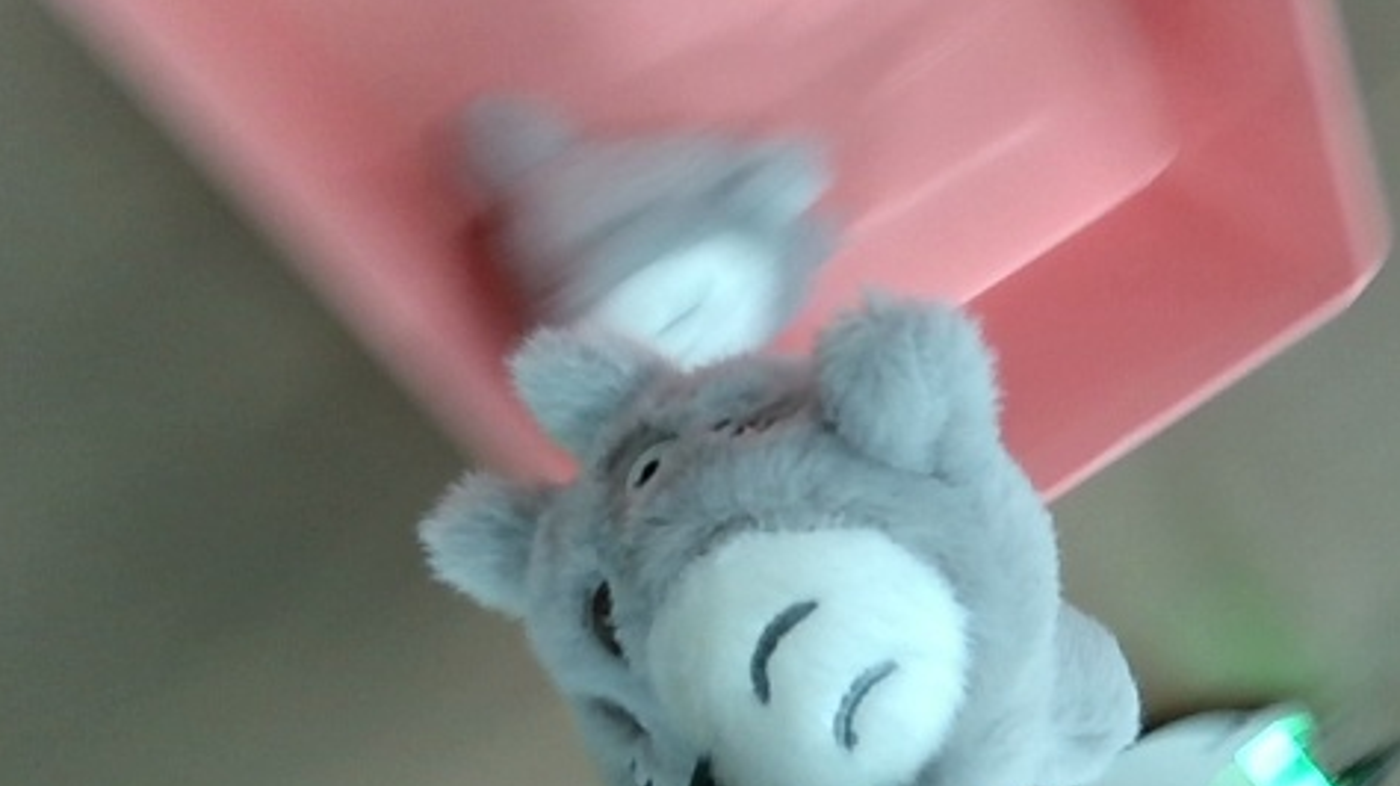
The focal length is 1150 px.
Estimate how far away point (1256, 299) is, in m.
0.363
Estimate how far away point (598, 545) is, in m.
0.158
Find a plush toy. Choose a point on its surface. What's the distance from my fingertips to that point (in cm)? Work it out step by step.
Where the fingertips would meet: pixel (799, 775), depth ≈ 16.4 cm
Plush toy: pixel (787, 583), depth ≈ 13.5 cm
Forward = object depth − fingertip depth = 13.5 − 16.4 = -2.9 cm
Right of the fingertips ≈ 0.0 cm
Down from the fingertips ≈ -3.3 cm
Straight-line distance = √(forward² + right² + down²) = √((-2.9)² + 0.0² + (-3.3)²) = 4.4 cm
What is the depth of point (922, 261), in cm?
41.0
